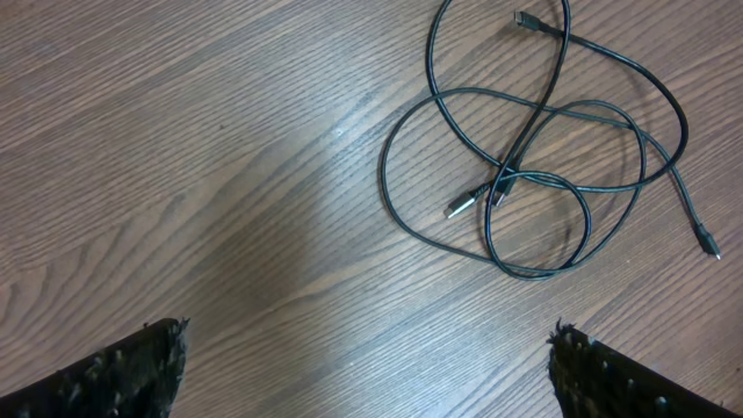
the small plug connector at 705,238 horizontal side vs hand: Right.
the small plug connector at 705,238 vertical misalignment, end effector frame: Down 12 cm.
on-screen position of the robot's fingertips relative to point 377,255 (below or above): Below.
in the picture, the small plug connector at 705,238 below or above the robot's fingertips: Above.
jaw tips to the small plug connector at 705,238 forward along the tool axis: 25 cm.
